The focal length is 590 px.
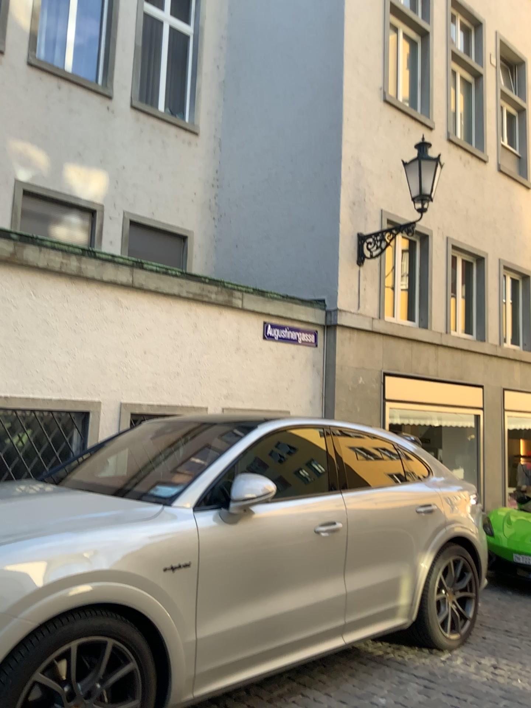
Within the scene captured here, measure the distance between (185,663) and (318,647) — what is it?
0.93m

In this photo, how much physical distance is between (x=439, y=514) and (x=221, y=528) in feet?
6.51

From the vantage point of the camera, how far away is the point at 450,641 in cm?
419

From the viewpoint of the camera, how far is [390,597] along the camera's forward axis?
3.80 m

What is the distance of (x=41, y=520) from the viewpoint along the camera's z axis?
8.69 ft

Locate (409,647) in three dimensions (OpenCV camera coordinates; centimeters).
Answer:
(103, 213, 417)

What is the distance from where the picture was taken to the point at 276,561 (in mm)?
3154

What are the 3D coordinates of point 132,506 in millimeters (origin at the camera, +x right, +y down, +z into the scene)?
(-652, 791, 2912)

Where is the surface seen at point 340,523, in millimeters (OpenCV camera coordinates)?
(454, 1058, 3527)

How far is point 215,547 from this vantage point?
288cm

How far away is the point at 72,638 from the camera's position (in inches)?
91.7

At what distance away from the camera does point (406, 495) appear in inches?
160

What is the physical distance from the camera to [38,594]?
2275 mm

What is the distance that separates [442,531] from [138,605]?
2.53m

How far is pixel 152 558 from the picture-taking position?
263 centimetres
